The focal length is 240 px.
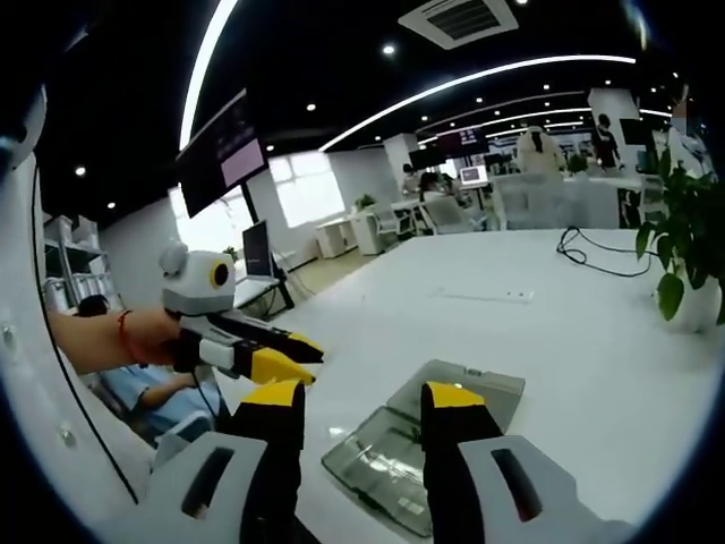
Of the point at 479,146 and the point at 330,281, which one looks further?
the point at 330,281

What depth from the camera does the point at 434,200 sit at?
80.36 inches

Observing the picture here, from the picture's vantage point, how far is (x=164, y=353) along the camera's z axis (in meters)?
0.18

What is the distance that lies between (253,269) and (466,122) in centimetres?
599.9

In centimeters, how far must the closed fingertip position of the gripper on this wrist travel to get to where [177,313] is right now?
19.7

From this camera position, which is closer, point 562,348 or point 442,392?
point 442,392

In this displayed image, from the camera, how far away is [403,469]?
0.725ft

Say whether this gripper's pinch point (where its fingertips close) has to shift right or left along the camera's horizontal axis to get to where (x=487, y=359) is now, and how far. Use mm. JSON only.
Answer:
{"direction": "right", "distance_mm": 207}

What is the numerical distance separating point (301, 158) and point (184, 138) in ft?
11.09

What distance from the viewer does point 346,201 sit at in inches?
229.44

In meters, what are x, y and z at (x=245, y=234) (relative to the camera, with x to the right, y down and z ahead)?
(-0.571, -0.209, 1.046)

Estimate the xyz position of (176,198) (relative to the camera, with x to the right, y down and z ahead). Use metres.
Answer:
(-3.820, -1.600, 3.592)

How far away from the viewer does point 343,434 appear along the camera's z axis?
30.3cm

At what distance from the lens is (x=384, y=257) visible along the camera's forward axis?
3.757 feet

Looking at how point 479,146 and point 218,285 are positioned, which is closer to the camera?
point 218,285

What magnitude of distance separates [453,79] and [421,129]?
291.6 cm

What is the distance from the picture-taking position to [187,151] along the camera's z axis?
0.80 metres

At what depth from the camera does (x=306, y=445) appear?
0.29 metres

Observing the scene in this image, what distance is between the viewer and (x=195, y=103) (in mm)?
1625

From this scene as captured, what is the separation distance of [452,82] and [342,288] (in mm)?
3726

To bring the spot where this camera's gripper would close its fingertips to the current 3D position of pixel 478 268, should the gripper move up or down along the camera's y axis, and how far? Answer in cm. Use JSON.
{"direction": "up", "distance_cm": 9.1}

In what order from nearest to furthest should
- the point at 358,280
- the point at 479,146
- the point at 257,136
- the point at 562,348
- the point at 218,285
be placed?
the point at 218,285, the point at 562,348, the point at 257,136, the point at 358,280, the point at 479,146

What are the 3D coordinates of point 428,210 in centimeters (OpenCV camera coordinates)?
(61.8, -63.6, 215.3)

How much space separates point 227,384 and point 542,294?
2.635ft

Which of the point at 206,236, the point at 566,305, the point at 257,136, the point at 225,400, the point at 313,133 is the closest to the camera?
the point at 566,305

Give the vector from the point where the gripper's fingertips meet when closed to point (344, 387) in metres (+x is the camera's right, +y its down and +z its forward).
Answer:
(-0.038, 0.139, 0.281)

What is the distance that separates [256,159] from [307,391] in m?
0.74
